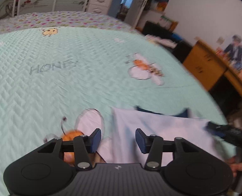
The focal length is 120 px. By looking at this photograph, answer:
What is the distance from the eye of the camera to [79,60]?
243 mm

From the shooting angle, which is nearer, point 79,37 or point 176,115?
point 176,115

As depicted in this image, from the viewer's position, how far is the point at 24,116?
0.12 meters

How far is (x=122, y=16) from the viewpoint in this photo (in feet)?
8.16

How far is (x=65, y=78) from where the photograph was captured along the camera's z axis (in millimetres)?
191

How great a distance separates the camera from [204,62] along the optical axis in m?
0.89

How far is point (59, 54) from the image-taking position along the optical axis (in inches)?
9.37

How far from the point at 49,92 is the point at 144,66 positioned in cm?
25.9

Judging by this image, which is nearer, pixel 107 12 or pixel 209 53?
pixel 209 53

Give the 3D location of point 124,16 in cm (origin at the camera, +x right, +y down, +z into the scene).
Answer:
(9.1, -211.6, 249.1)

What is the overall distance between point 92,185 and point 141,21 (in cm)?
283.3

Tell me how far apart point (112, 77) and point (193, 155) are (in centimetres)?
20.4

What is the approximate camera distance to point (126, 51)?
36.4cm

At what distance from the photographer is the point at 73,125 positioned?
13.8 cm

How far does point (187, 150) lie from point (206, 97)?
42.9 cm

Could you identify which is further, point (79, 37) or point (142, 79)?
point (79, 37)

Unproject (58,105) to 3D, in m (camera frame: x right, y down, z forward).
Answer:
(-0.088, 0.010, 0.149)
